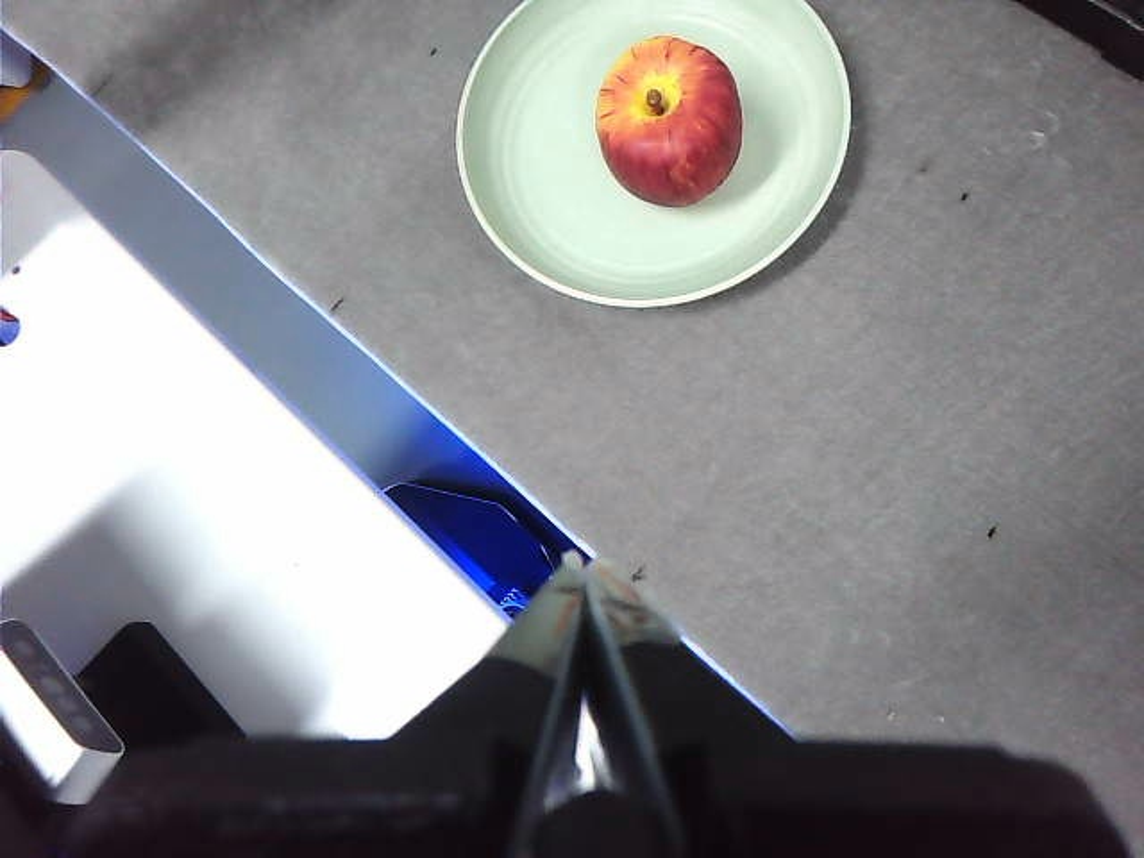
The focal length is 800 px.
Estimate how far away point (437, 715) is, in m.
0.083
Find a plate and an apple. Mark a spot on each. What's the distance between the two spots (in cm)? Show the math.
Plate: pixel (538, 161), depth ≈ 44.0 cm
Apple: pixel (671, 120), depth ≈ 36.3 cm
Offset in the image plane ≈ 6.4 cm
Depth offset = 44.0 - 36.3 = 7.7 cm
Total distance = √(offset in the image plane² + depth offset²) = √(6.4² + 7.7²) = 10.0 cm
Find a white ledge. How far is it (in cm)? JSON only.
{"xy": [199, 519], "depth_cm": 42.0}
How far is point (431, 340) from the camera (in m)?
0.429
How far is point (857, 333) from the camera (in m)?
0.397
